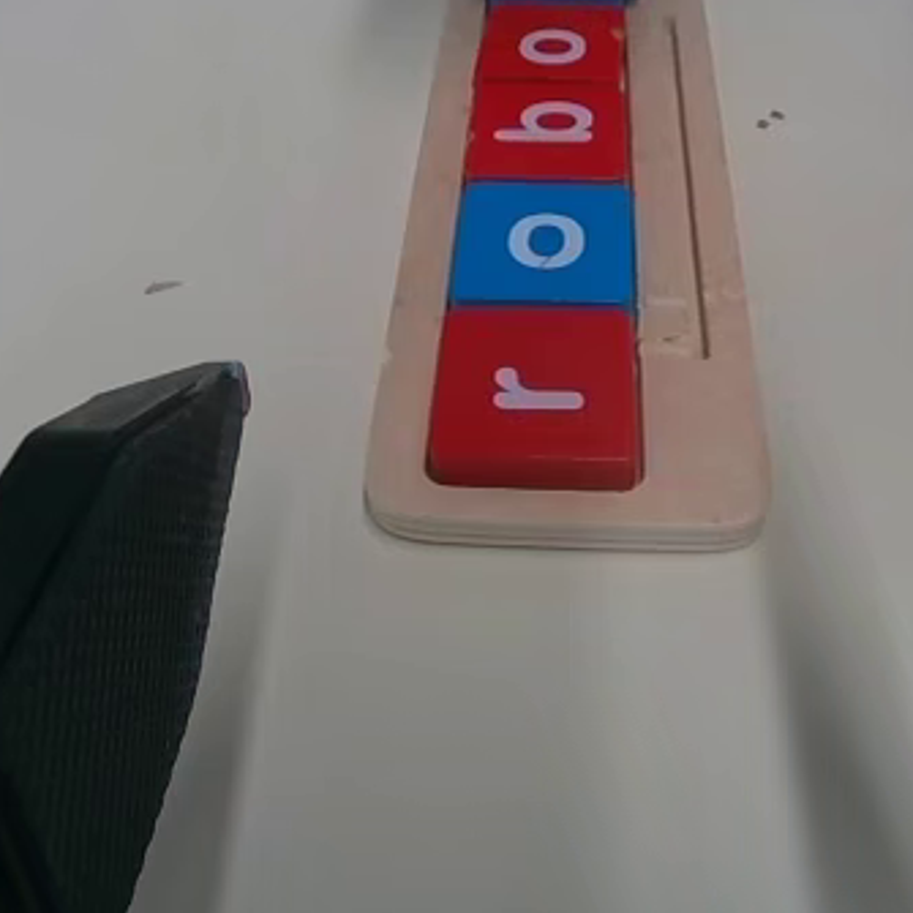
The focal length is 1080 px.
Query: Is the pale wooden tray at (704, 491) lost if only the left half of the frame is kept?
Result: yes
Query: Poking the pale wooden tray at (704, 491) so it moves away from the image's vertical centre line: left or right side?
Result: left
